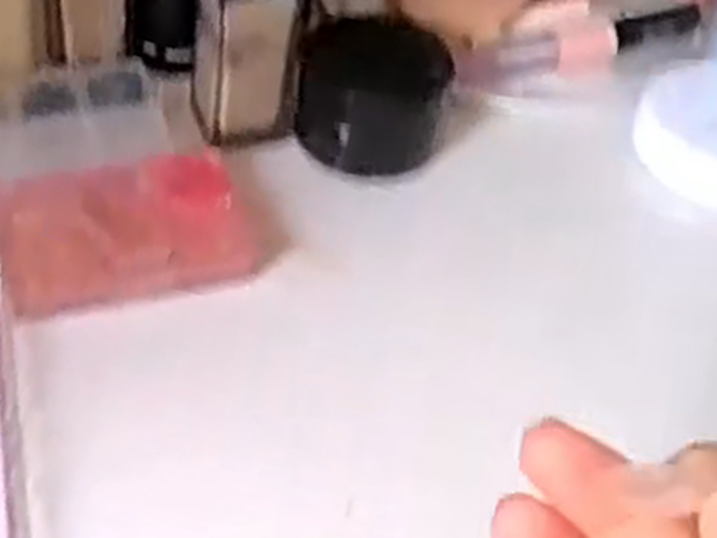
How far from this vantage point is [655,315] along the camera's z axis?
473mm

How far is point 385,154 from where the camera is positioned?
1.594 ft

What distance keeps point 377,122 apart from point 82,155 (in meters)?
0.11

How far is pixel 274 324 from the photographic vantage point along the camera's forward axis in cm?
42.3

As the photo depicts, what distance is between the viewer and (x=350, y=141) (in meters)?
0.49

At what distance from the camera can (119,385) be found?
1.295 ft

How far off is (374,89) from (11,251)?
15.3cm

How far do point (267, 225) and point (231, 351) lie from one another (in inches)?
2.35

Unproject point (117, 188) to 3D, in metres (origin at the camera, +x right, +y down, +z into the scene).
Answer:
(-0.087, -0.029, 0.443)

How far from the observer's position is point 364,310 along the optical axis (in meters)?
0.44

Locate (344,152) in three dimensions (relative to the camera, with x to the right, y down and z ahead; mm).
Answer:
(-6, -45, 488)

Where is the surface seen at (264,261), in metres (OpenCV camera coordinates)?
(-0.034, -0.002, 0.441)

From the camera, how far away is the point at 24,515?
358 millimetres

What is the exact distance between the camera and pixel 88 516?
14.22 inches

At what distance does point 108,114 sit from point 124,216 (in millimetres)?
57

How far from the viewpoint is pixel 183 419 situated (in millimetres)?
391
